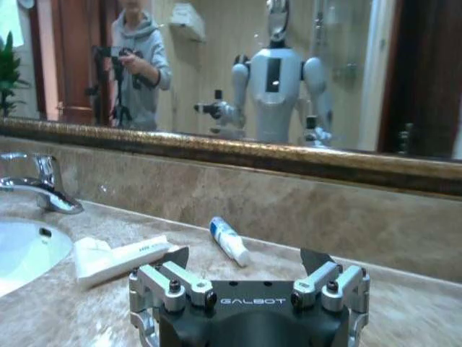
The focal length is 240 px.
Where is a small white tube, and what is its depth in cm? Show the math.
Position in the image: (229, 241)
Edges: (212, 219), (248, 264)
Span in pixels = √((248 - 212)² + (264 - 219)²) = 58 px
Physical span ≈ 12.8 cm
Depth = focal length · physical span / span in pixels = 240 · 12.8 / 58 = 53.0 cm
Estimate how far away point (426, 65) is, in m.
1.226
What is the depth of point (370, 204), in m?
0.483
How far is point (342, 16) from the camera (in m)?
2.487
